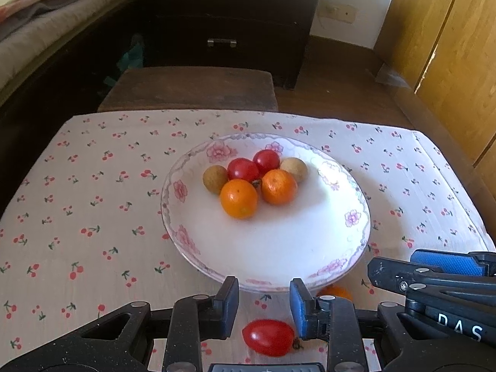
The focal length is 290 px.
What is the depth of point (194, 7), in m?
0.670
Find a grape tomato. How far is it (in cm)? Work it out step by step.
Location: (268, 337)
Opposite edges: (241, 333), (294, 342)
Size in the image = sqrt((294 - 241)^2 + (342 - 333)^2) = 54 px
True size: about 3.7 cm
Depth = focal length * true size / size in the image = 290 * 3.7 / 54 = 19.9 cm
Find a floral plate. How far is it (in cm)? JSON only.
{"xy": [352, 216], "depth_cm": 26.3}
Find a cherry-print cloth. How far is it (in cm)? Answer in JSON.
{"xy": [77, 228], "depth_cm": 22.8}
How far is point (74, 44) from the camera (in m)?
0.369
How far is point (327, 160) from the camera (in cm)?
29.8
